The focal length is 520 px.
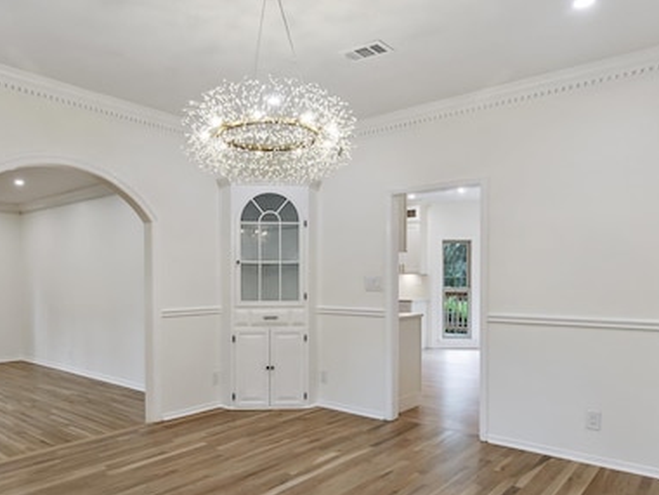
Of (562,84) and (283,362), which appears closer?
(562,84)

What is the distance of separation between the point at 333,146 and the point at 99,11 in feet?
5.24

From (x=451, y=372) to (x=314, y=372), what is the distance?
3030mm

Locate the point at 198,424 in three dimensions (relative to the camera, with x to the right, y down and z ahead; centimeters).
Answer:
(-123, 166, 465)

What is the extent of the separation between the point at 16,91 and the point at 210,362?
3007mm

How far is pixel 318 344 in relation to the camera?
5.51 metres

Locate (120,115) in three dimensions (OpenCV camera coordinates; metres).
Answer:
(-1.88, -1.17, 4.56)

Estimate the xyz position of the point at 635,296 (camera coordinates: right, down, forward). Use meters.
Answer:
(2.15, 0.36, 3.98)

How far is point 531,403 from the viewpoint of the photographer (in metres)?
4.33

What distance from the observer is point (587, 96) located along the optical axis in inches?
167

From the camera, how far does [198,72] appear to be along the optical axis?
3.98 m

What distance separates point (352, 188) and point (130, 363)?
3.55 meters

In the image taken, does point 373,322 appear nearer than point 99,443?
No

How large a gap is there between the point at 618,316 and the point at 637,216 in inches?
28.7

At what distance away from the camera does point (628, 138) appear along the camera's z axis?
407 cm

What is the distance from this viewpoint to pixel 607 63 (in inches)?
162

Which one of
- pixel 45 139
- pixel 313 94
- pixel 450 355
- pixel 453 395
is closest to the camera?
pixel 313 94

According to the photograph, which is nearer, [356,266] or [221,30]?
[221,30]

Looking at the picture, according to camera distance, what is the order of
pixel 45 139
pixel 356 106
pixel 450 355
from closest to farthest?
pixel 45 139 → pixel 356 106 → pixel 450 355

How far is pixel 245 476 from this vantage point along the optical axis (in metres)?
3.44

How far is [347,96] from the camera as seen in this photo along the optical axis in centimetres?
466

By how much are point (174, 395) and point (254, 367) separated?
862mm

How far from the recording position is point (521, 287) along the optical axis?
175 inches
